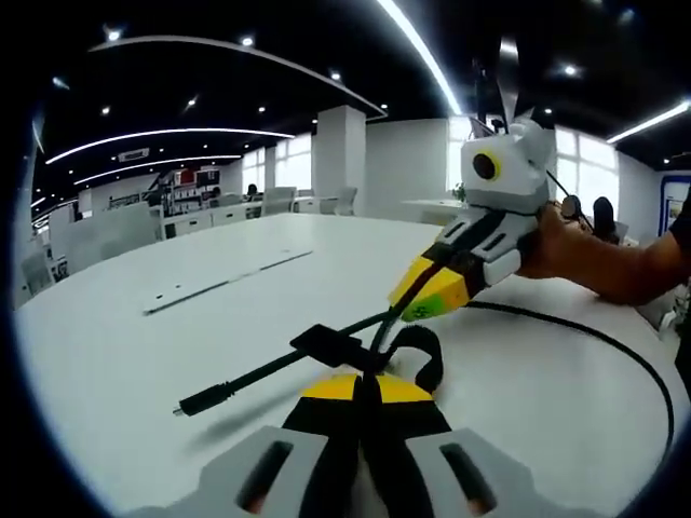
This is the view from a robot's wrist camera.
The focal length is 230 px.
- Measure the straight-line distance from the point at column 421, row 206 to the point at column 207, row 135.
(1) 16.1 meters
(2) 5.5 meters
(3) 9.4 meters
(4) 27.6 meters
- 2
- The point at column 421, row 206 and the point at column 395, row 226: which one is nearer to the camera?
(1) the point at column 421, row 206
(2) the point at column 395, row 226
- 2
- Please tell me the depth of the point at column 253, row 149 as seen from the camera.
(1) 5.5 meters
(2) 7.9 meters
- 1
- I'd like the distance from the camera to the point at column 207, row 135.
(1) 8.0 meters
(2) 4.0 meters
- 2
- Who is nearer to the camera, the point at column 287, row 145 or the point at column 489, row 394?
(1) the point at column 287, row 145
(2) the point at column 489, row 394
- 2
